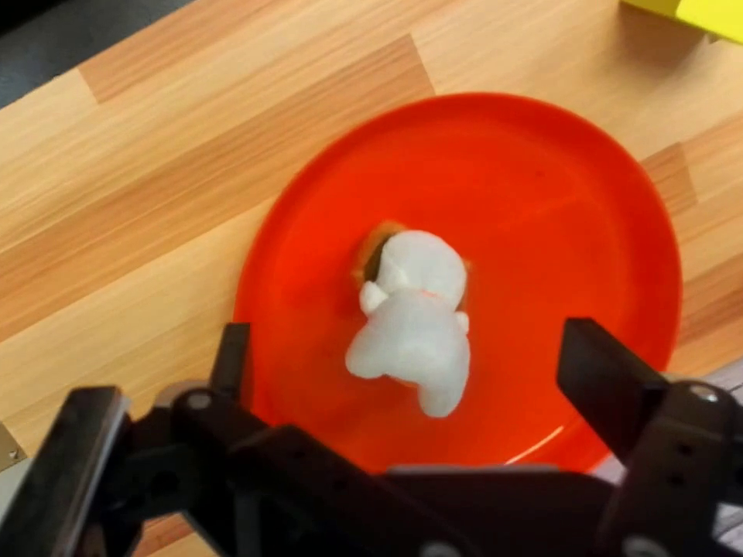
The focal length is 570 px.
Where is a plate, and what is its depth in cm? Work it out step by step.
Location: (482, 167)
Edges: (239, 283), (680, 281)
Span in pixels = sqrt((680 - 239)^2 + (283 - 281)^2) = 441 px
Actual span: about 19.3 cm
Depth = focal length * actual span / span in pixels = 570 * 19.3 / 441 = 24.9 cm
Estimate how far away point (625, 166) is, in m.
0.237
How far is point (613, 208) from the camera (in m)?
0.250
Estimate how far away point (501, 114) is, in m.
0.231
